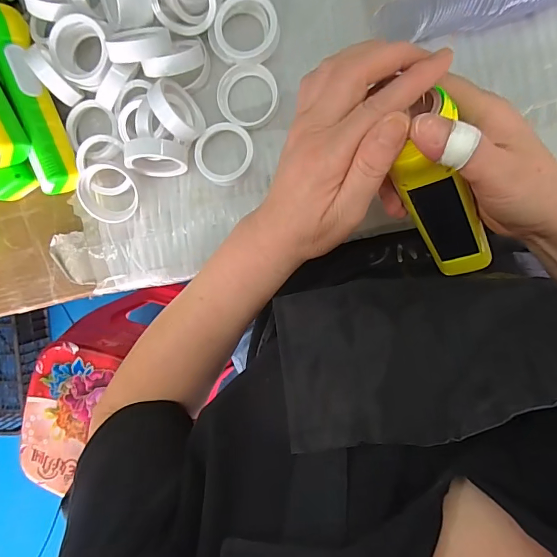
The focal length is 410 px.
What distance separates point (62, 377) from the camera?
0.682 metres

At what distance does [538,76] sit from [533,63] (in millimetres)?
11

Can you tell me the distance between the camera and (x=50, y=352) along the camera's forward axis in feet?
2.249

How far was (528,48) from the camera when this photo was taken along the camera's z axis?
320 millimetres

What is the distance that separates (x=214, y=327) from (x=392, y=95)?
0.194 meters

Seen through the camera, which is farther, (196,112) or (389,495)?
(196,112)

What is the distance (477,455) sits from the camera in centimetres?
16.7

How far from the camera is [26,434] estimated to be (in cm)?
70.2

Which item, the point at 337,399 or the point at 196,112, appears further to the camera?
the point at 196,112

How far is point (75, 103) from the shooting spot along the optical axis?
0.360 m

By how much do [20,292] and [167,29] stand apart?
0.293 m

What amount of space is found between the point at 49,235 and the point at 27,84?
13.5 centimetres

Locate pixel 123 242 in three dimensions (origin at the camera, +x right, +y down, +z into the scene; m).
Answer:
(-0.148, -0.035, 0.390)

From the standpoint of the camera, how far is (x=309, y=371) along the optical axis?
22.4cm

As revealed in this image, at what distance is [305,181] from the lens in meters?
0.238

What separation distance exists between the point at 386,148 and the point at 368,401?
0.132 meters

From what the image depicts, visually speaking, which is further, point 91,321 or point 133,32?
point 91,321

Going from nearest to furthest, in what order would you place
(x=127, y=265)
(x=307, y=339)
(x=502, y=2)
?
(x=307, y=339), (x=502, y=2), (x=127, y=265)

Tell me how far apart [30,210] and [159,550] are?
1.172ft

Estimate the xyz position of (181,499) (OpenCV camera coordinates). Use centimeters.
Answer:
(-4.5, 10.3, 19.0)

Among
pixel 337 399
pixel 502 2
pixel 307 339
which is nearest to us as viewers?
pixel 337 399

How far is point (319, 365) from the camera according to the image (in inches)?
8.86

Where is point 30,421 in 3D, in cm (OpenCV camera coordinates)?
(-42.5, 24.5, 69.8)
